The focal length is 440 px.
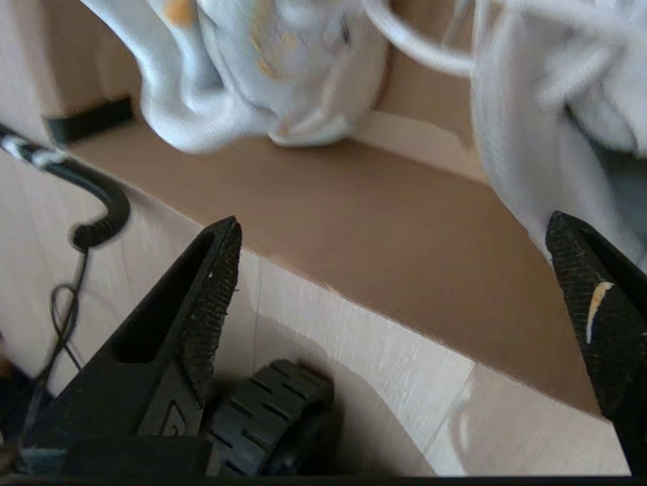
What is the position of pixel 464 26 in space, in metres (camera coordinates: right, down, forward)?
(0.064, -0.098, 0.192)

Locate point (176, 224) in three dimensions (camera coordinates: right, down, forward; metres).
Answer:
(-0.145, -0.018, 0.444)

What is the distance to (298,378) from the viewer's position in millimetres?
374

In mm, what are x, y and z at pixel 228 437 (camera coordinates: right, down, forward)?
(-72, 148, 335)

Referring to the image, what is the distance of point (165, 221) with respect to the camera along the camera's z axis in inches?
17.83

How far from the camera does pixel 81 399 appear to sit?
68 millimetres

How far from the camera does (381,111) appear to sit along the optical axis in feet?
0.803

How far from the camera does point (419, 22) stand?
0.665 feet

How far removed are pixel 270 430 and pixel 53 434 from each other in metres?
0.293

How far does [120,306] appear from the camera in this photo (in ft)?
1.980

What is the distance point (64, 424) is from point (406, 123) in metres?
0.215

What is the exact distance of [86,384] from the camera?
7.0cm

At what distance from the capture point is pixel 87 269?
61.0 centimetres

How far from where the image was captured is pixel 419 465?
0.387 m
